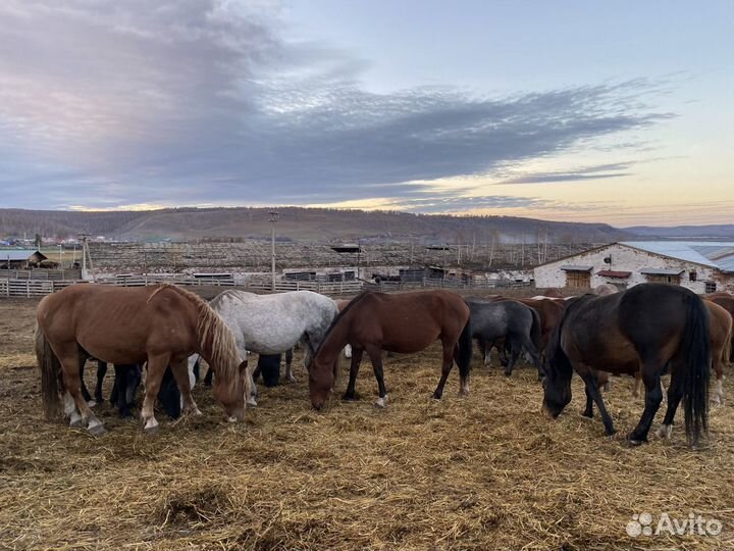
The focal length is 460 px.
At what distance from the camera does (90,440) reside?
5.32 metres

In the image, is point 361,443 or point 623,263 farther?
point 623,263

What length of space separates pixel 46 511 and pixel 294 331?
164 inches

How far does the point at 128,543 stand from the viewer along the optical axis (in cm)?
337

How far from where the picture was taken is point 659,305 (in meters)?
5.01

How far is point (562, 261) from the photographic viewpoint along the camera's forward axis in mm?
33781

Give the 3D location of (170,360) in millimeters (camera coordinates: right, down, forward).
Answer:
(-2455, 1065, 5777)

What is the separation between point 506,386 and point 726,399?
10.9ft

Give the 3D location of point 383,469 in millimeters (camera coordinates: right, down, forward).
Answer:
(164, 1896, 4508)

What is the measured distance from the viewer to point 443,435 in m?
5.42

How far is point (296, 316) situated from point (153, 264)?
4831cm

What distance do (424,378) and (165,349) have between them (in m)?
4.78

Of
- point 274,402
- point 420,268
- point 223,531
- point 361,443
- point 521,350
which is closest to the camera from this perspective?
point 223,531

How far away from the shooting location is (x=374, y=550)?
3236 millimetres

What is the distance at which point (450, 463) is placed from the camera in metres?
4.69

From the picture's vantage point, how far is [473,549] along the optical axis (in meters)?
3.26

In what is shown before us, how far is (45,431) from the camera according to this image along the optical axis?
222 inches

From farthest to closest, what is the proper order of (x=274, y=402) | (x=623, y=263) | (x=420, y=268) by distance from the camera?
(x=420, y=268)
(x=623, y=263)
(x=274, y=402)

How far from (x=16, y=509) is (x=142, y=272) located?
134ft

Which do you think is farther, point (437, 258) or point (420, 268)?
point (437, 258)

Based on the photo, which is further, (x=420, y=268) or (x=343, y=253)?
(x=343, y=253)

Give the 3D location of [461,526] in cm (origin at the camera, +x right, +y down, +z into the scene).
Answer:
(72, 190, 351)

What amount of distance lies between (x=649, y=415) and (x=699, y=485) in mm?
1050
